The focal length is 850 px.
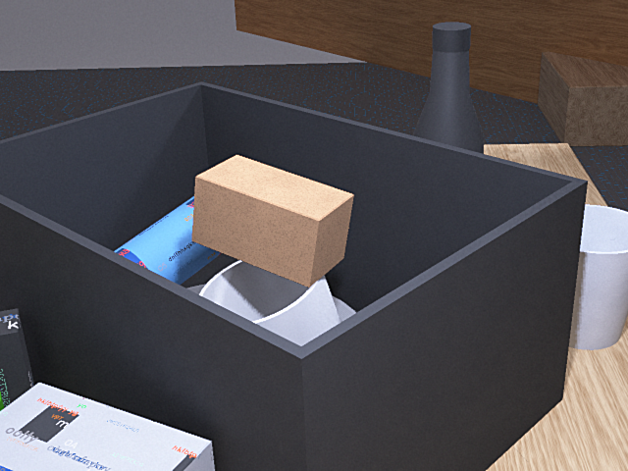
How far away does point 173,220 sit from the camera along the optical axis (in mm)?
693

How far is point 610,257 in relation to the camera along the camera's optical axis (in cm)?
61.8

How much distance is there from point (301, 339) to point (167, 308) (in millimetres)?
128

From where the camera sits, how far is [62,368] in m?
0.563

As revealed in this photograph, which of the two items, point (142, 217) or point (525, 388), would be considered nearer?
point (525, 388)

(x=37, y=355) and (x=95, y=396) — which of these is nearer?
(x=95, y=396)

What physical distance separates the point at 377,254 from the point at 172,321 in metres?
0.277

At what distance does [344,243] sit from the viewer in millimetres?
569

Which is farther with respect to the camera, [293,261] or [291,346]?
[293,261]

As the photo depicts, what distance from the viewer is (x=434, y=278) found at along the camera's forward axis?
1.427 feet

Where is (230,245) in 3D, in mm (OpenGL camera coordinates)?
(-55, -7, -557)

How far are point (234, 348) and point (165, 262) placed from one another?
277 mm

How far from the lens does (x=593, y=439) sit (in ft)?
1.883

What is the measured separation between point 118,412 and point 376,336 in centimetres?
15.3

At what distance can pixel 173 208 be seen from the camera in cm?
78.6

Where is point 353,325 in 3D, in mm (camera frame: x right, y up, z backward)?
(18, -42, -395)

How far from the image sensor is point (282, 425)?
1.316 feet

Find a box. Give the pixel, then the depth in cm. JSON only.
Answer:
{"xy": [271, 219], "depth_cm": 53.3}
